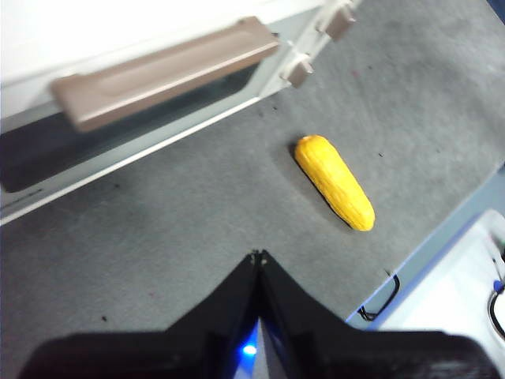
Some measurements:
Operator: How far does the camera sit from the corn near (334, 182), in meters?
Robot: ~0.42 m
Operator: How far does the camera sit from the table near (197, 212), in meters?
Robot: ~0.38 m
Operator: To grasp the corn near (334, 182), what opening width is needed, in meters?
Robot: ~0.04 m
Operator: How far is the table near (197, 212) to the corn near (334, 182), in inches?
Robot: ~6 in
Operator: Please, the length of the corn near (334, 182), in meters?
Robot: ~0.14 m
